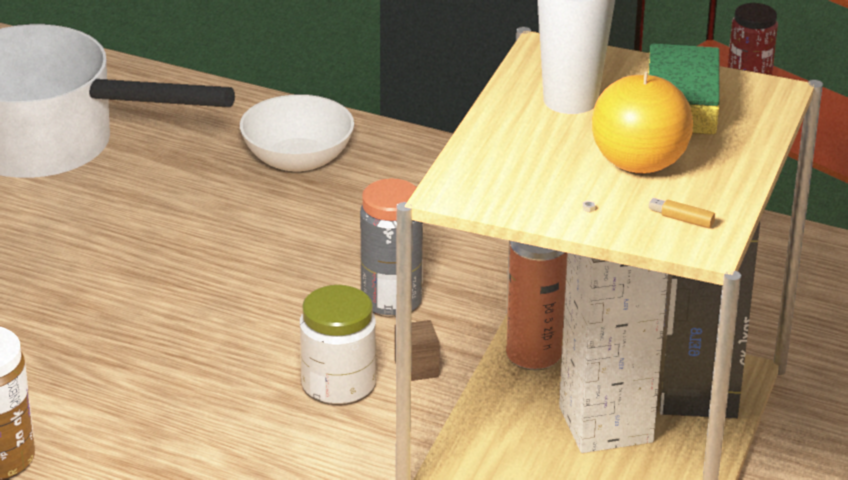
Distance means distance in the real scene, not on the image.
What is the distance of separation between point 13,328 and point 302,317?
308 mm

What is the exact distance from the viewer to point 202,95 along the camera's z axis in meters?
2.299

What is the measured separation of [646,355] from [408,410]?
8.78 inches

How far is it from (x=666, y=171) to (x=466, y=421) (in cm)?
34.7

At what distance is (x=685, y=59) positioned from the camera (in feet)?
6.223

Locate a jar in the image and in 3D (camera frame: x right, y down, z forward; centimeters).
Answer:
(338, 344), at (-7.8, 9.5, 201.5)

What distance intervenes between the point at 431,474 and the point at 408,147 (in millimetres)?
567

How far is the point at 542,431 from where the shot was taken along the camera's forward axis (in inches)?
79.31

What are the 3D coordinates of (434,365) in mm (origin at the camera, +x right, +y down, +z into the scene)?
(10, 118, 2088)

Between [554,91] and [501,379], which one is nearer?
[554,91]

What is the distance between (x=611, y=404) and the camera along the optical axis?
1.965m

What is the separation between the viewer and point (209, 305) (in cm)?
218.9

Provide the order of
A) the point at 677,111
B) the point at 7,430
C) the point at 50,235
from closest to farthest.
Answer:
the point at 677,111
the point at 7,430
the point at 50,235

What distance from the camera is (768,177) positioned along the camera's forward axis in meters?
1.806

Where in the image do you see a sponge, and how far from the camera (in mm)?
(691, 79), 1869 mm

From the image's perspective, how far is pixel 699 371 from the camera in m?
2.004

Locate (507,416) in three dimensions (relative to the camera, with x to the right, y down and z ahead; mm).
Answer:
(77, 162, 2032)

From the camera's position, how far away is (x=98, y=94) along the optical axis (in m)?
2.359

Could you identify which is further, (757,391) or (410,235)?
(757,391)
